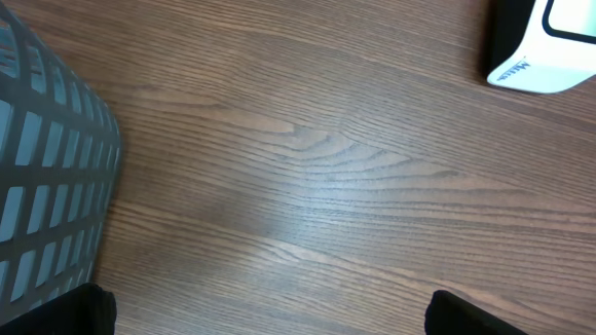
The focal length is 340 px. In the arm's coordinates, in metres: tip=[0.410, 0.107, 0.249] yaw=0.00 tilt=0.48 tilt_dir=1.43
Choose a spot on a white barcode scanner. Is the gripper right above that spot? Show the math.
White barcode scanner: at (545, 41)
Where the gripper would land: (249, 223)
Gap right in the image: about 0.264 m
Gap up in the image: about 0.171 m
Image right, in the arm's axes = (cos(yaw), sin(yaw)) = (cos(0.00), sin(0.00)) = (1.000, 0.000)
Image up, in the arm's axes = (-sin(yaw), cos(yaw)) = (0.000, 1.000)
Move = gap right * image right + gap up * image up = 0.264 * (1.000, 0.000) + 0.171 * (0.000, 1.000) = (0.264, 0.171) m
Target = tip + move = (0.410, 0.107) + (0.264, 0.171) = (0.674, 0.278) m
Distance to move = sqrt(0.264^2 + 0.171^2) = 0.315 m
Lined up (within 0.02 m)? 0.315 >= 0.02, so no
